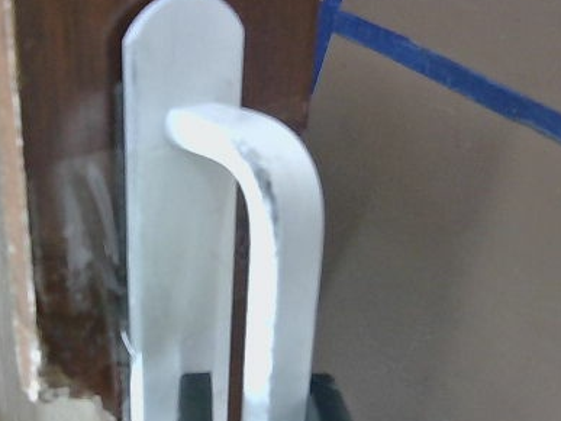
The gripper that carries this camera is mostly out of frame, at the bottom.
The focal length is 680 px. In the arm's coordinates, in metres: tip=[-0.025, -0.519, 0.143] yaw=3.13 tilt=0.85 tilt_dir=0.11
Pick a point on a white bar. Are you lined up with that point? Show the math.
White bar: pixel (274, 334)
Spot straight below the gripper: (538, 267)
Offset right in the image ≈ 0.022 m (measured parallel to the ground, though from here the point appears left of the landing spot)
Offset up in the image ≈ 0.031 m (measured parallel to the ground, though from here the point appears below the landing spot)
Image right, in the arm's axes = (cos(yaw), sin(yaw)) = (cos(3.13), sin(3.13)) = (-1.000, 0.012)
Image up, in the arm's axes = (-sin(yaw), cos(yaw)) = (-0.012, -1.000)
Move = offset right × image right + offset up × image up = 0.022 × (-1.000, 0.012) + 0.031 × (-0.012, -1.000) = (-0.022, -0.031) m
New position = tip + move = (-0.025, -0.519) + (-0.022, -0.031) = (-0.047, -0.550) m
Distance to move = √((-0.022)² + (-0.031)²) = 0.038 m
Lined up (within 0.02 m)? 0.038 ≥ 0.02, so no
